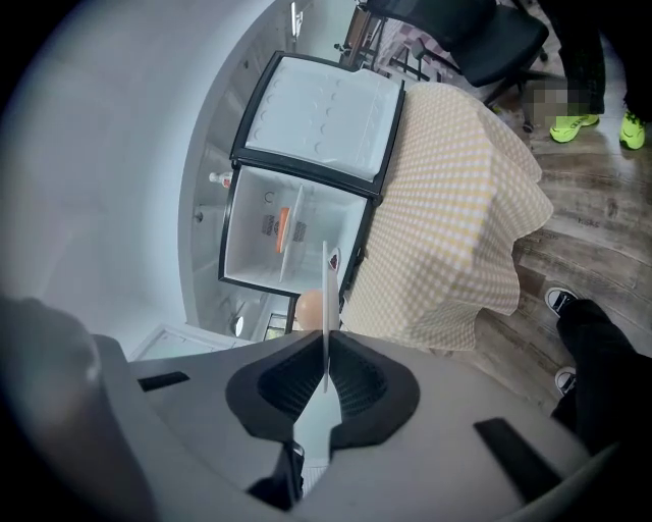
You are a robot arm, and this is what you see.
Which is nearer to the camera, would you say: pixel (424, 306) or pixel (193, 323)?
Answer: Pixel (424, 306).
How far does the camera sit from pixel (216, 213)?
Answer: Approx. 112.8 inches.
Checking: how far is pixel (348, 172) from my camera right now?
Answer: Approx. 16.1 inches.
For pixel (241, 350) and pixel (292, 244), which is farther from the camera?
Answer: Pixel (292, 244).
What's the range from the camera to pixel (224, 159)?
Answer: Approx. 108.4 inches.
